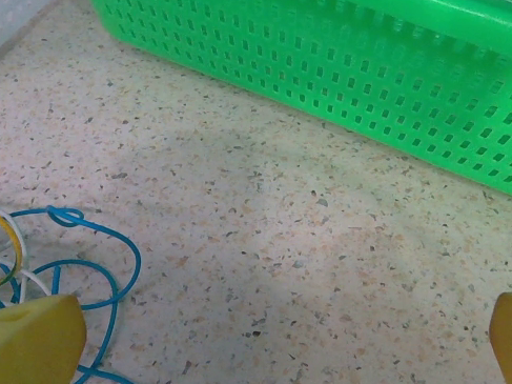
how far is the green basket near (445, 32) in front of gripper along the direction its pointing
roughly 5.9 cm
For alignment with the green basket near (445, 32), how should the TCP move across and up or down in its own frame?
4.8 cm to the right, then 5.3 cm up
